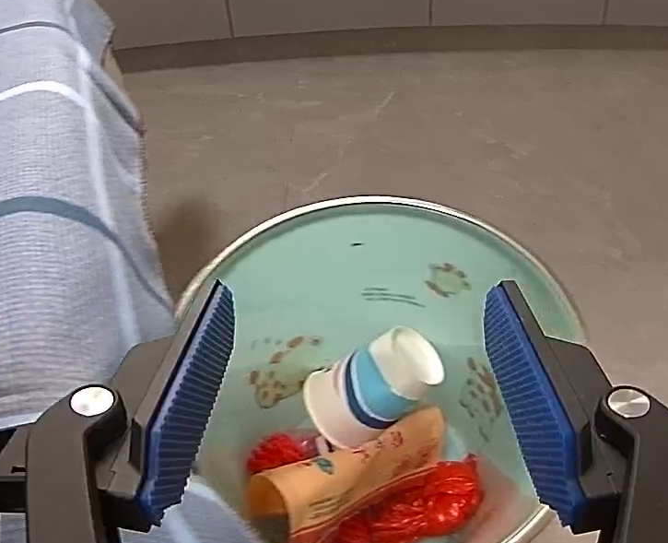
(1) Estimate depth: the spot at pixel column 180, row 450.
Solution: 8.5 centimetres.
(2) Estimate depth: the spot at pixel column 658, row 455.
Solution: 6.6 centimetres.
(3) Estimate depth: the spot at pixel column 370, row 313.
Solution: 41.0 centimetres.
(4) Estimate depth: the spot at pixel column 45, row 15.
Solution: 35.5 centimetres.
